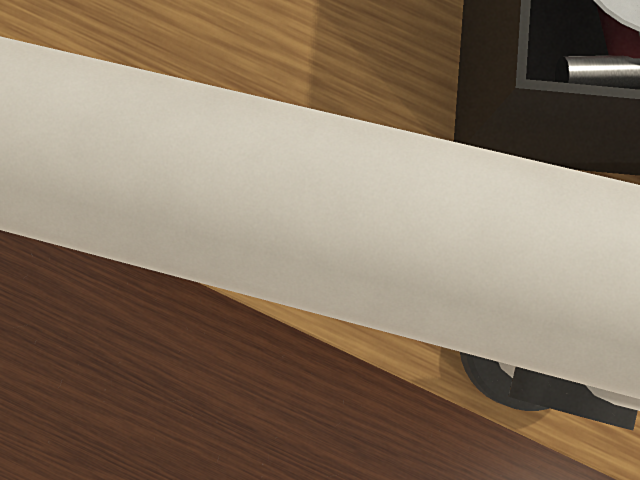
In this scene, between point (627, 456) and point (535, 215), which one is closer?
point (535, 215)

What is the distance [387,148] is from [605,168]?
0.538 m

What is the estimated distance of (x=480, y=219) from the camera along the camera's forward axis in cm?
23.7

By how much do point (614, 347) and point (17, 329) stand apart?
135.3 cm

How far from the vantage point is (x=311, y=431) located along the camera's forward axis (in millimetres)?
1444

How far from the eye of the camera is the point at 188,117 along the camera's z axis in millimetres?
253

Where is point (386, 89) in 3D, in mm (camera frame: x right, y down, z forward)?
(58, -131, 757)

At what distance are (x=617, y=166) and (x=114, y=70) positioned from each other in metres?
0.554

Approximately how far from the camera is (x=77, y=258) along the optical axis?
1465 millimetres

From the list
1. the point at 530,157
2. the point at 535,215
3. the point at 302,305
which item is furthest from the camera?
the point at 530,157

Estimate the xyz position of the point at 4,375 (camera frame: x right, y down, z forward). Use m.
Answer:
(-0.522, 0.224, 1.441)

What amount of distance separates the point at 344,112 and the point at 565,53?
200mm

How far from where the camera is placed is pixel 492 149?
703mm

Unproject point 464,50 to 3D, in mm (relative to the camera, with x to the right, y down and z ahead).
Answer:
(122, -161, 738)

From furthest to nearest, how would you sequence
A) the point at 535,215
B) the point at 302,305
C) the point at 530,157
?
the point at 530,157, the point at 302,305, the point at 535,215

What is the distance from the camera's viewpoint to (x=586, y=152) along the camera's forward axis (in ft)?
2.248

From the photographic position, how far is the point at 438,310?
24.4cm

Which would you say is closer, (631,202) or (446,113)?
(631,202)

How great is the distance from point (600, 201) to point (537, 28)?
563 mm

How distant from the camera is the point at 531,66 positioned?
75.9 centimetres

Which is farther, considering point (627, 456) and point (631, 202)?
point (627, 456)

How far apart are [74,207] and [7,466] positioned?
1.307m

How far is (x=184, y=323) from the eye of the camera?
1.458 metres
